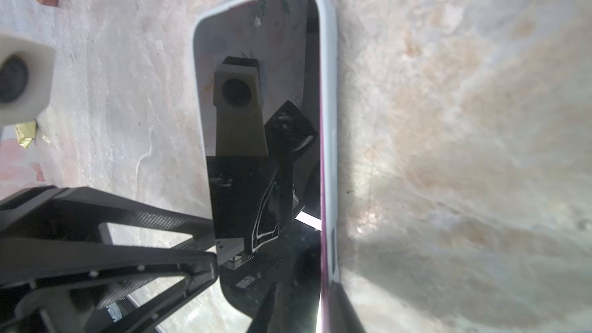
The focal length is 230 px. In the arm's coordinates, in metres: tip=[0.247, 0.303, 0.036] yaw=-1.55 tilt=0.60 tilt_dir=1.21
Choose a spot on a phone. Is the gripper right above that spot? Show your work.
Phone: at (265, 39)
Going straight down, the gripper lands at: (311, 284)
Gap right in the image ≈ -0.026 m
Gap up in the image ≈ 0.097 m
Image right, in the arm's axes = (cos(yaw), sin(yaw)) = (cos(-1.55), sin(-1.55)) = (0.021, -1.000)
Image up, in the arm's axes = (-sin(yaw), cos(yaw)) = (1.000, 0.021)
Move = gap right · image right + gap up · image up = -0.026 · (0.021, -1.000) + 0.097 · (1.000, 0.021) = (0.096, 0.028) m
Goal = tip + move = (0.247, 0.303) + (0.096, 0.028) = (0.343, 0.331) m
Length of the move = √(0.096² + 0.028²) = 0.100 m
Lined up (within 0.02 m)? 0.100 ≥ 0.02, so no
